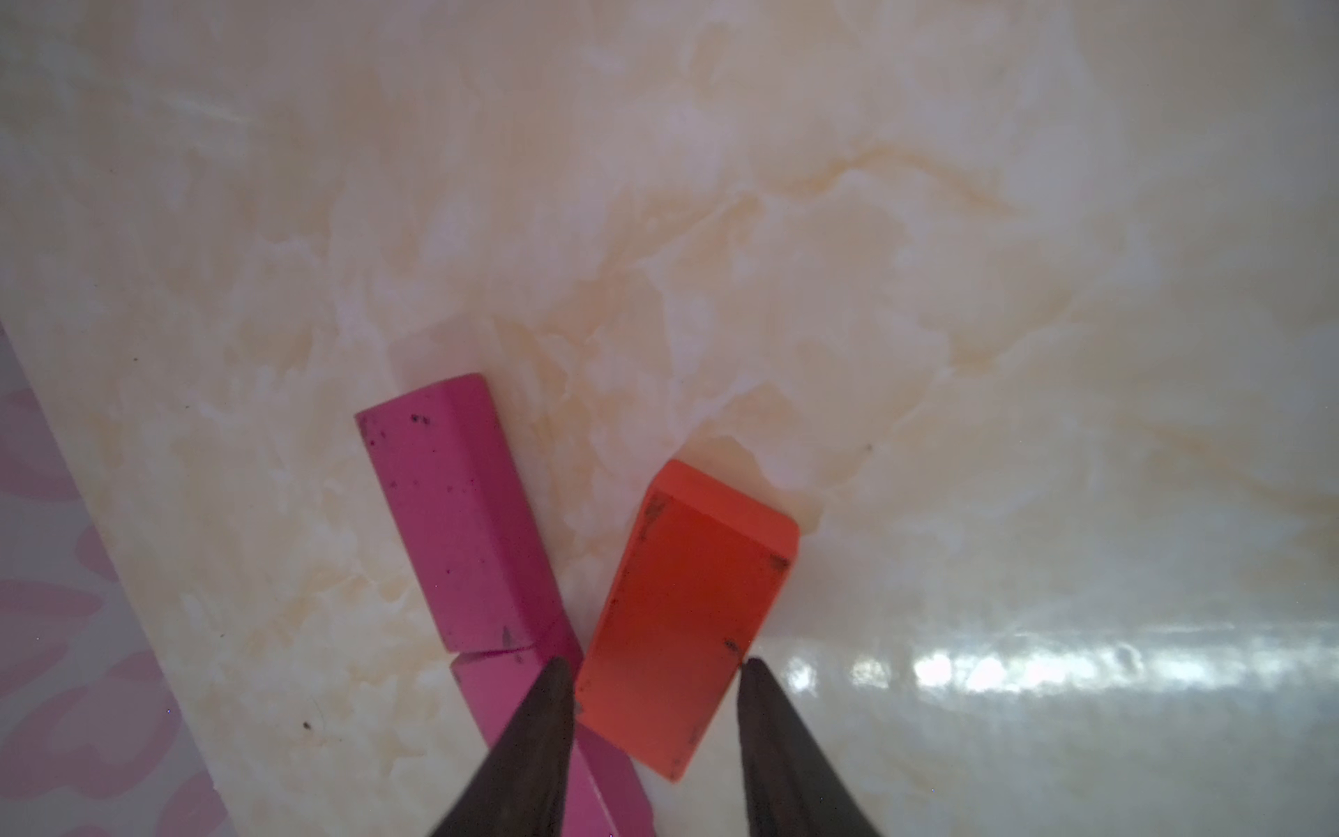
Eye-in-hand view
Seen from in front of a backlit sign showing this photo, does the magenta block at (434, 440) appear to the left or right of the wood block at (708, 556)? left
To reach the wood block at (708, 556) starting at the magenta block at (434, 440), which would be the wrong way to move in the image, left or right? left
